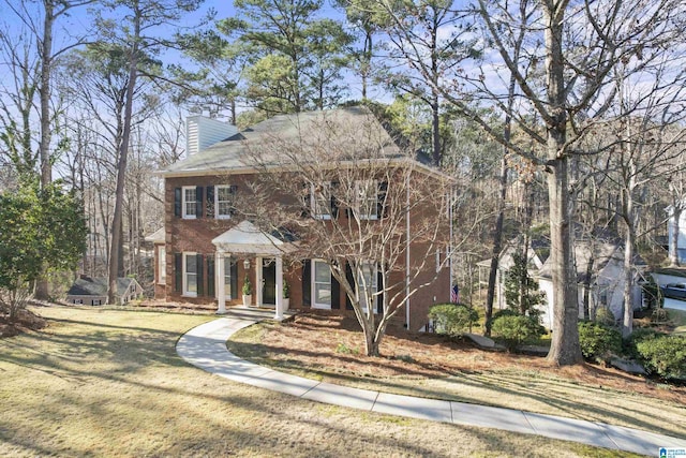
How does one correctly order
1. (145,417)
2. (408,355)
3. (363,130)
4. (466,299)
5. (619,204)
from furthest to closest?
1. (466,299)
2. (619,204)
3. (363,130)
4. (408,355)
5. (145,417)

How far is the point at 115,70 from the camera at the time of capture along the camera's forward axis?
20609 mm

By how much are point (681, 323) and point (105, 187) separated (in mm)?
37462

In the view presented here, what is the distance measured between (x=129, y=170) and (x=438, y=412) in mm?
32504

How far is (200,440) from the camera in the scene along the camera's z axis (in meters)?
5.33

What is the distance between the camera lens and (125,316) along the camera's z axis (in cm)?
1348

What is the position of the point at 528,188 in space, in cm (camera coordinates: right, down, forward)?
(875, -192, 1925)

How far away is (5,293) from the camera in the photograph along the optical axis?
11695 mm

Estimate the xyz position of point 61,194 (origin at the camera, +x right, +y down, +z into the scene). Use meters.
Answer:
(-8.24, -1.01, 11.99)

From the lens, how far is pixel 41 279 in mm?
11828

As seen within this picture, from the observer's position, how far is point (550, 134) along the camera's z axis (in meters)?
10.2

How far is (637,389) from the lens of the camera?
8906mm

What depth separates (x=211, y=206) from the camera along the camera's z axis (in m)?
15.5

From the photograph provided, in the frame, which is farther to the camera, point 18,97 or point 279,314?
point 18,97

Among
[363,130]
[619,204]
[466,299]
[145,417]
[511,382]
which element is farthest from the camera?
[466,299]

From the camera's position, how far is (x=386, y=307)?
33.8 ft

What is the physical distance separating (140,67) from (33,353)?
15949 mm

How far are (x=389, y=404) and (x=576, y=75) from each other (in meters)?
8.19

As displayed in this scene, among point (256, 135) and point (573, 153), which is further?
point (256, 135)

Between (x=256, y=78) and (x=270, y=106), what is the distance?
221 centimetres

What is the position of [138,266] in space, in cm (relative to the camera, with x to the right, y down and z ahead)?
(-1653, 304, 3312)

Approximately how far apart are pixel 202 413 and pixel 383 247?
521cm

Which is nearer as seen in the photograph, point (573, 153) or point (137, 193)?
point (573, 153)
